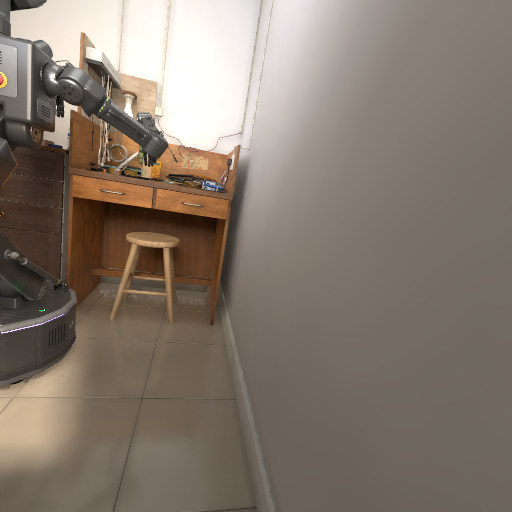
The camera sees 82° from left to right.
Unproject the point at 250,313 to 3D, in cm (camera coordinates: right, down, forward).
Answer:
(-2.1, 22.4, 114.7)

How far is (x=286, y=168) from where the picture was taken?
91.2 centimetres

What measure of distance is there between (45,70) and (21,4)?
0.676 ft

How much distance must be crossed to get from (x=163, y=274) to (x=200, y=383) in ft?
3.144

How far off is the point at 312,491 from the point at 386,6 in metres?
0.832

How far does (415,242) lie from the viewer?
35.5 cm

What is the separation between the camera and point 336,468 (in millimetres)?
459

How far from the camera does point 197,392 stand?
1.144 m

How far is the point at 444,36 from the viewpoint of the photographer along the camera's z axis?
0.350m

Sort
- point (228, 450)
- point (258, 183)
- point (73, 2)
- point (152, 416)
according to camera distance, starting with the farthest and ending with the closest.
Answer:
point (73, 2)
point (258, 183)
point (152, 416)
point (228, 450)

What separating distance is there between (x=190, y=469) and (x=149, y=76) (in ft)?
6.797

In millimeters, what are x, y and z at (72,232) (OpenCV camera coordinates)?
(-916, -117, 1468)

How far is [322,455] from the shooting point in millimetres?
504

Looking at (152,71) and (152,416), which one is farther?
(152,71)

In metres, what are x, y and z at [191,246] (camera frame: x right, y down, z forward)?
(-0.466, -0.069, 2.123)

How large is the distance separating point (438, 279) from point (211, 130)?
1960mm

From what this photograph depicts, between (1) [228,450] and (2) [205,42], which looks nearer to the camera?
(1) [228,450]

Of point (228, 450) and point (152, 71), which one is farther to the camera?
point (152, 71)

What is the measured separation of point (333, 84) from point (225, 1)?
68.61 inches

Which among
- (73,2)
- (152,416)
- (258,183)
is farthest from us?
(73,2)

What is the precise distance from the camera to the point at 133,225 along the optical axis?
2.013m

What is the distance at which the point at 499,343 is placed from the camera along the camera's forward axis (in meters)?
0.249

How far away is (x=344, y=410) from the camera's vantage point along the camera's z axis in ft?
1.498
